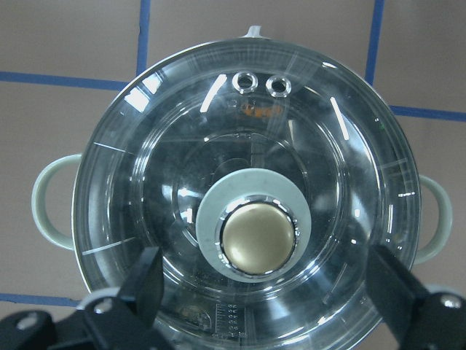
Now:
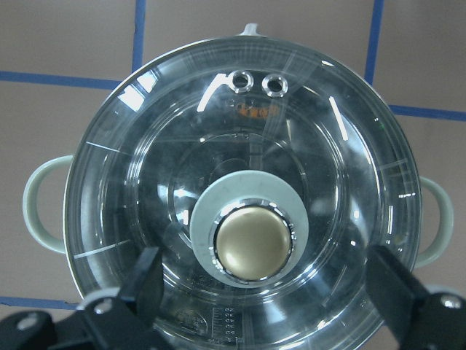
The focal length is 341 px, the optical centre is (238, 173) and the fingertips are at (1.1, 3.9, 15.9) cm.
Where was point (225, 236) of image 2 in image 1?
[231, 232]
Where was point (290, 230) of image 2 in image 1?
[293, 225]
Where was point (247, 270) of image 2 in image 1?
[252, 264]
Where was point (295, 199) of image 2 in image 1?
[299, 196]
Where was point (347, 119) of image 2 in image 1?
[348, 119]
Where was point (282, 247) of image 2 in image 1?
[286, 242]
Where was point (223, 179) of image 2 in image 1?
[229, 176]
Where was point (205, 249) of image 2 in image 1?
[211, 244]
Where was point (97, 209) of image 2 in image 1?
[105, 206]
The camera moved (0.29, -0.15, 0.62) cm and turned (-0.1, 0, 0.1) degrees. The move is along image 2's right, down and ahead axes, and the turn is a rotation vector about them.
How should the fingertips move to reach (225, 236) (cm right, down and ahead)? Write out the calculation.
Match in image 1: (231, 232)
Lens distortion: small
Corrected for the turn = (231, 232) rotated by (0.1, 0, -0.1) degrees = (231, 231)
Shift in x = 231 - 225 = 6 px, too small to triangulate
Estimated depth ≈ 17.0 cm
Right of the camera = (x - centre x) × depth / focal length = (225 - 238) × 17.0 / 341 = -0.6 cm
Down from the camera = (y - centre y) × depth / focal length = (236 - 173) × 17.0 / 341 = 3.1 cm
From the fingertips = (right, down, depth) - fingertips = (-0.6, 3.1, 17.0) - (1.1, 3.9, 15.9) = (-1.7, -0.8, 1.1) cm
Between the fingers? maybe
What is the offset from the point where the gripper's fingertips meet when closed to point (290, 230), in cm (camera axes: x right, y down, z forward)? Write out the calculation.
Match in image 1: (293, 225)
Lens distortion: small
Corrected for the turn = (293, 225) rotated by (0.1, 0, -0.1) degrees = (293, 224)
Shift in y = 224 - 230 = -6 px, too small to triangulate
Estimated depth ≈ 17.2 cm
Right of the camera = (x - centre x) × depth / focal length = (290 - 238) × 17.2 / 341 = 2.6 cm
Down from the camera = (y - centre y) × depth / focal length = (230 - 173) × 17.2 / 341 = 2.9 cm
From the fingertips = (right, down, depth) - fingertips = (2.6, 2.9, 17.2) - (1.1, 3.9, 15.9) = (1.5, -1.0, 1.3) cm
Between the fingers? maybe
